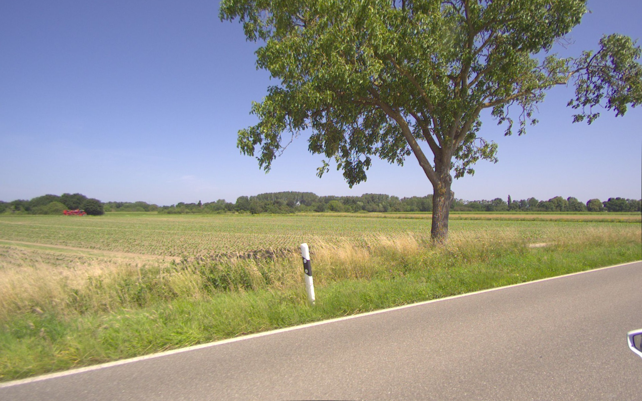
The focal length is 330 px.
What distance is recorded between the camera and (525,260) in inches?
342

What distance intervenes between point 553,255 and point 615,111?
517cm

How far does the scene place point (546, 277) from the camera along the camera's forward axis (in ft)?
25.2

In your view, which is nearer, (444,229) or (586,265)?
(586,265)

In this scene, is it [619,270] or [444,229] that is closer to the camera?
[619,270]

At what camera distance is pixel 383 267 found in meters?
8.16

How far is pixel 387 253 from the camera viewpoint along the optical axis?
9862 millimetres

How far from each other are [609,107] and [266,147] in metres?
12.3

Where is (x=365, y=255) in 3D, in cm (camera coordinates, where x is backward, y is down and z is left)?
(-755, 117, -96)

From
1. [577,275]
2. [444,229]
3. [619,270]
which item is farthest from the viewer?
[444,229]

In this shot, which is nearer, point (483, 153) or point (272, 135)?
point (272, 135)

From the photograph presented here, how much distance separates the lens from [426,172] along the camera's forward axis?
11.5 m

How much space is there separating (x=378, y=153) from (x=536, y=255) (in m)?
8.91

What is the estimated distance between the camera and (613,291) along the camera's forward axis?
611cm

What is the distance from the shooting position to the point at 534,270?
8.00 meters

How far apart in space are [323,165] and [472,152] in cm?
999

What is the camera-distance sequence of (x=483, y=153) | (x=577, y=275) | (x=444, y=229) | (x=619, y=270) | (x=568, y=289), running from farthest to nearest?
(x=483, y=153), (x=444, y=229), (x=619, y=270), (x=577, y=275), (x=568, y=289)

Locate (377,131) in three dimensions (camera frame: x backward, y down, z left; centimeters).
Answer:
(-1712, -355, -280)

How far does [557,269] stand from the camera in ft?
27.8

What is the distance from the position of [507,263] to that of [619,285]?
7.39 ft

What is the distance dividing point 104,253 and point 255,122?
14.1m

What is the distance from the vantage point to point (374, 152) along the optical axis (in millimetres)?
16899

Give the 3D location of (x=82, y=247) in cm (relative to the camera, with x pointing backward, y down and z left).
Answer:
(-2152, 280, 1574)
